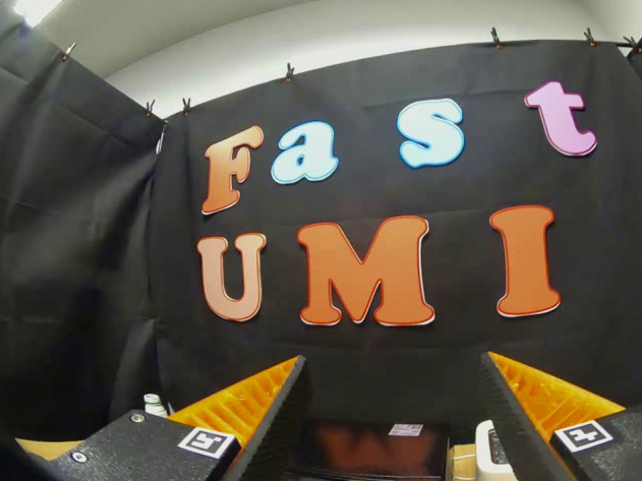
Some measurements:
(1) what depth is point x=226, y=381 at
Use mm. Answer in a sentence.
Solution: Point x=226, y=381 is at a depth of 903 mm.
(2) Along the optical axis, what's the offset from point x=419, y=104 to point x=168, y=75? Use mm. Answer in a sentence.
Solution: Along the viewing axis, point x=168, y=75 lies beyond point x=419, y=104 by 1046 mm.
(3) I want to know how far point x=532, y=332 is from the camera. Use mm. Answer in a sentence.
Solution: By my estimate, point x=532, y=332 is 598 mm from the camera.
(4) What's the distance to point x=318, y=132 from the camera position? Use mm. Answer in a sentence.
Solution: By my estimate, point x=318, y=132 is 951 mm from the camera.
